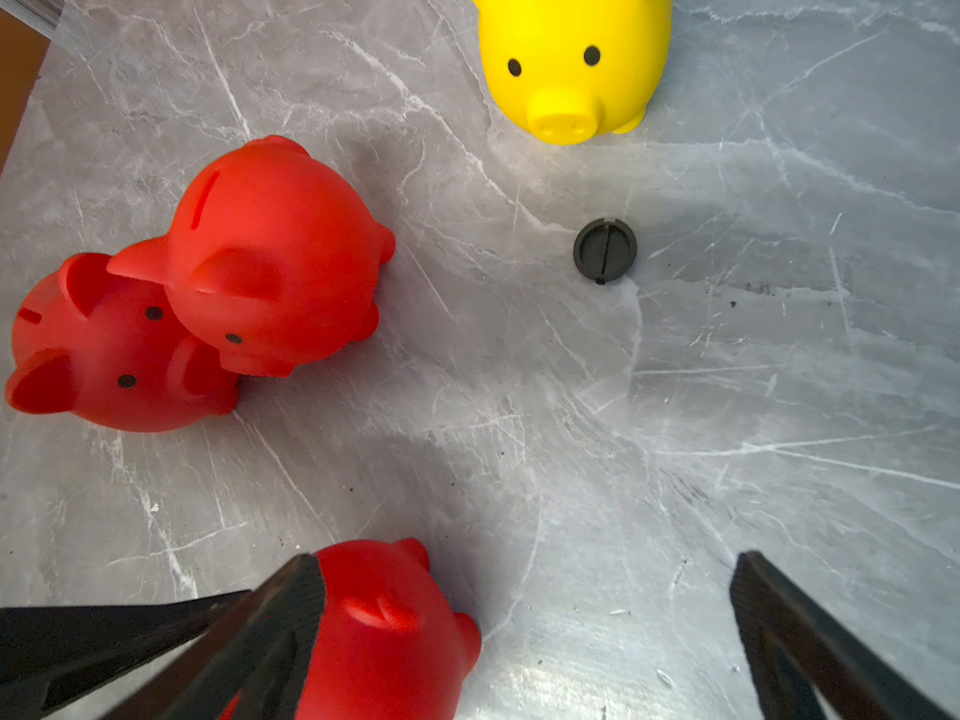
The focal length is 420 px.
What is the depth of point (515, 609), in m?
0.219
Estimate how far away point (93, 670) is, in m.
0.152
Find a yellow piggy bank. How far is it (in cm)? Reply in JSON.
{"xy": [574, 34], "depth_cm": 18.1}
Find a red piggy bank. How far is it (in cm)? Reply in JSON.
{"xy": [269, 256], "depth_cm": 20.0}
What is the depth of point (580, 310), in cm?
24.2
